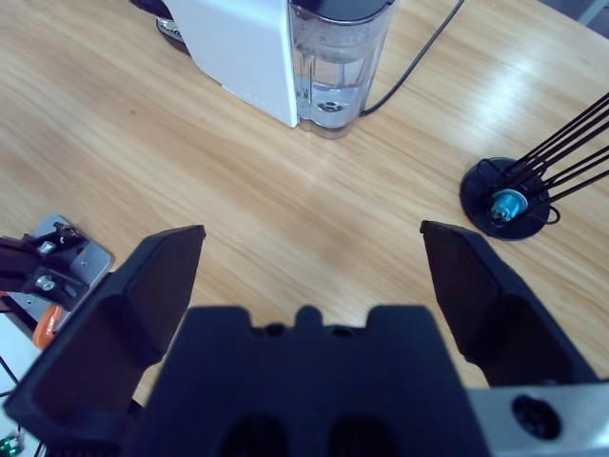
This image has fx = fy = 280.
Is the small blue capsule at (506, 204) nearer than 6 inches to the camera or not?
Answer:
no
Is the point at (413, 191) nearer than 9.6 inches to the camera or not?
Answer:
no
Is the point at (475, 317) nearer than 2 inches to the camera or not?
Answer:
no
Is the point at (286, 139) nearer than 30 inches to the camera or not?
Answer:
yes
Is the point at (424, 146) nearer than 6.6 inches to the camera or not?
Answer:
no
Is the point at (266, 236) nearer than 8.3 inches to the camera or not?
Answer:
no
